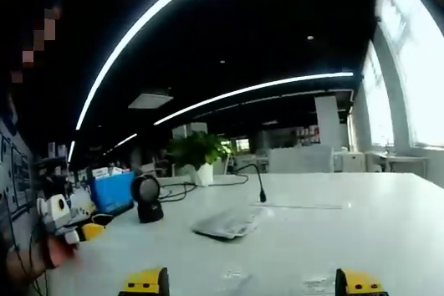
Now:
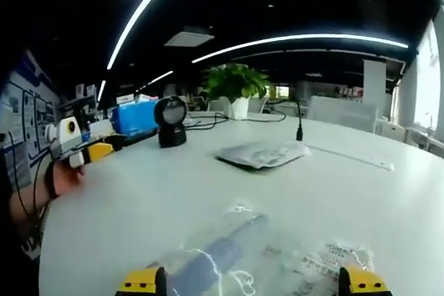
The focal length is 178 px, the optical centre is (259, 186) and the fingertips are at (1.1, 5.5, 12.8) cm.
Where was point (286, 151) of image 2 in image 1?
[253, 217]
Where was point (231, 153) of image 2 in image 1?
[205, 226]
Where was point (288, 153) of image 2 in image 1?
[254, 219]
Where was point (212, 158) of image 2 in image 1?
[190, 232]
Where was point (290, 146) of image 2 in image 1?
[256, 211]
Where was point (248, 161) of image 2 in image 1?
[222, 233]
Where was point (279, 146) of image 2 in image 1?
[246, 213]
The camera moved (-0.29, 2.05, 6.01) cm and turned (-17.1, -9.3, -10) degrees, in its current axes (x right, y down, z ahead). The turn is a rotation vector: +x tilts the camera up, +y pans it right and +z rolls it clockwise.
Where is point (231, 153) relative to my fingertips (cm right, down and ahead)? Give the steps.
Same point in image 1: (205, 226)
Lens distortion: too large to triangulate
Depth by eye ≈ 33.3 cm
Right of the camera ≈ -5.4 cm
Down from the camera ≈ -6.3 cm
Offset = (right, down, depth) - fingertips = (-5.4, -6.3, 33.3) - (1.1, 5.5, 12.8) = (-6.5, -11.8, 20.5) cm
Between the fingers? no
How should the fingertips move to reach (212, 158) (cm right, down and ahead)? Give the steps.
Same point in image 1: (190, 232)
Lens distortion: too large to triangulate
Depth by eye ≈ 34.2 cm
Right of the camera ≈ -9.2 cm
Down from the camera ≈ -5.6 cm
Offset = (right, down, depth) - fingertips = (-9.2, -5.6, 34.2) - (1.1, 5.5, 12.8) = (-10.3, -11.1, 21.4) cm
Between the fingers? no
